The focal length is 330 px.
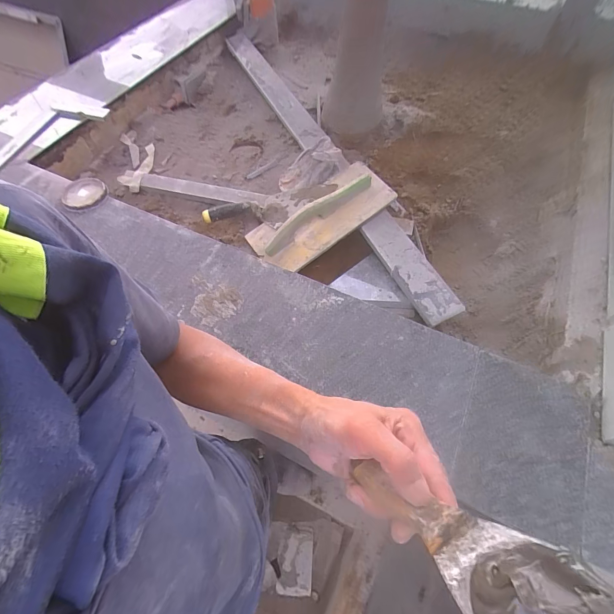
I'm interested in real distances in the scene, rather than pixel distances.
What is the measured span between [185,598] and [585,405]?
0.57m

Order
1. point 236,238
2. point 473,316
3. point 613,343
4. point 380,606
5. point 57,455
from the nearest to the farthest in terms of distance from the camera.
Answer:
point 57,455
point 613,343
point 473,316
point 236,238
point 380,606

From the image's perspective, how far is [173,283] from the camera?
59.6cm

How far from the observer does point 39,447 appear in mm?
100

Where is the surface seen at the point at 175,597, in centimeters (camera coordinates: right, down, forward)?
(-6.6, 14.5, 16.6)

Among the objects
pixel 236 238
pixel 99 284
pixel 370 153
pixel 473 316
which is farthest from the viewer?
pixel 370 153

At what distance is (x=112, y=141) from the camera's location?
3.141 ft

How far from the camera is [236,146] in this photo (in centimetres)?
98.5

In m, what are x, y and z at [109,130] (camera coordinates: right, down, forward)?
(-0.587, -0.525, 0.977)

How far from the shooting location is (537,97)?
3.405 feet

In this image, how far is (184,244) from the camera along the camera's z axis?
2.105 feet

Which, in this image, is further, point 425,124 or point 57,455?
point 425,124

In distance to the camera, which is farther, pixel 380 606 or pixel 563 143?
pixel 380 606

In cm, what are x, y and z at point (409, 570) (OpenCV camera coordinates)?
(33.8, 87.3, 110.6)

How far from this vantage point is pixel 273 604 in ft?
4.38

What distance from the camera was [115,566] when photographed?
121 mm

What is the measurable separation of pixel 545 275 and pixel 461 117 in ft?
1.84

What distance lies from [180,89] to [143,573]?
1333 mm

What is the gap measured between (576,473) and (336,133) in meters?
0.90

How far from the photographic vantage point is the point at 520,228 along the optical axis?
77.3 cm

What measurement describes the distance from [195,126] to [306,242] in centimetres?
64.8

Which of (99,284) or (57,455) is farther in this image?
(99,284)

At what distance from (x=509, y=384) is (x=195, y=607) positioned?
49.0cm
